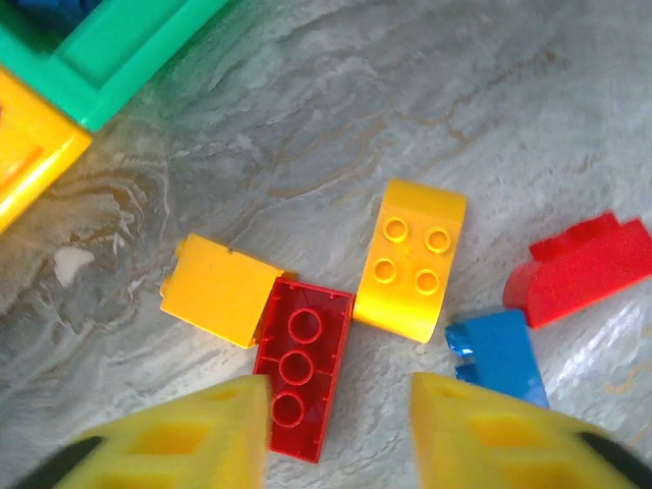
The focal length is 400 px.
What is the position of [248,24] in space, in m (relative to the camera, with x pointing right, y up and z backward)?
(-0.041, 0.108, -0.194)

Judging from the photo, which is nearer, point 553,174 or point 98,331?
point 553,174

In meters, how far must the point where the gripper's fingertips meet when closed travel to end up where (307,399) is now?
0.063

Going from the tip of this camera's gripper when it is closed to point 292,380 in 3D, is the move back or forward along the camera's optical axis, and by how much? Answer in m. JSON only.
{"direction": "forward", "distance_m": 0.058}

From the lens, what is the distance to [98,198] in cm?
19.6

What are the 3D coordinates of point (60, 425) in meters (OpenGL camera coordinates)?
(-0.128, -0.085, -0.186)

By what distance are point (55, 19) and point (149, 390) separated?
0.174m

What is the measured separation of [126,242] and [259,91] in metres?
0.097

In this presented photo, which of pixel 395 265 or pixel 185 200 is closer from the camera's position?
pixel 395 265

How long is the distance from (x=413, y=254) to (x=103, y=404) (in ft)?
0.518

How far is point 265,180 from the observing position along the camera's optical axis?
184mm

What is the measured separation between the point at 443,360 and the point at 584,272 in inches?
2.48

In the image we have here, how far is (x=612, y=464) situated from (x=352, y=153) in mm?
147

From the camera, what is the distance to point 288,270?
0.178 m

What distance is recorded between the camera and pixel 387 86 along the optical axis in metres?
0.180

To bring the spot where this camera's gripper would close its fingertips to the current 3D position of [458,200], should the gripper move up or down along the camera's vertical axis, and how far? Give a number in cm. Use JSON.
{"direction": "up", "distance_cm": 5.3}

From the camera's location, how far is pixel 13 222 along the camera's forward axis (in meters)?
0.202

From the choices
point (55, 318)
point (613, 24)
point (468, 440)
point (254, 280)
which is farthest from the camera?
point (55, 318)

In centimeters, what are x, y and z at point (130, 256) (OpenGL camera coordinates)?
(-9.6, -0.5, -19.0)

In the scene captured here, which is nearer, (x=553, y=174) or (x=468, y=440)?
(x=468, y=440)

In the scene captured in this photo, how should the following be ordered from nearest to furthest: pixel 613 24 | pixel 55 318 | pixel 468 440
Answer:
pixel 468 440 → pixel 613 24 → pixel 55 318

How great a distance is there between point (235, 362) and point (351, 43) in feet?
0.508

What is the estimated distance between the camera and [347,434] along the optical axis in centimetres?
16.7

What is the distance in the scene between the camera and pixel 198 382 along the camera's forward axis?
179 millimetres

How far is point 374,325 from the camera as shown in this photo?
0.161 meters

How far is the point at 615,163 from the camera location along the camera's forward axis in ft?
0.531

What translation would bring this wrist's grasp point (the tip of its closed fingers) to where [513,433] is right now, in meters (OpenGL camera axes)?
(0.031, 0.002, 0.023)
